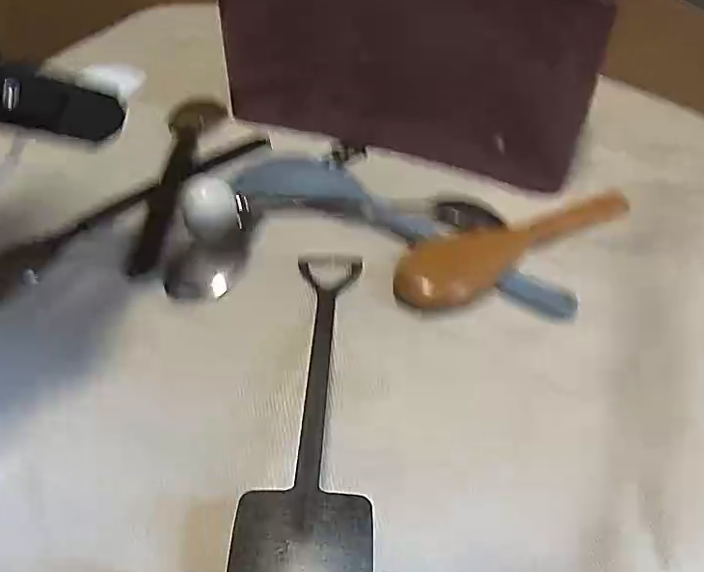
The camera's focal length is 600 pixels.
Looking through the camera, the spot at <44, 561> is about 129 millimetres away.
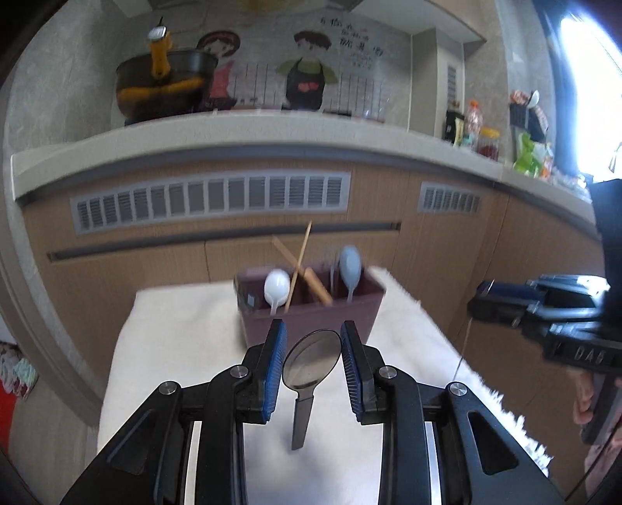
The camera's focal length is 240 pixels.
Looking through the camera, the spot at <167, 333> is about 327 millimetres away.
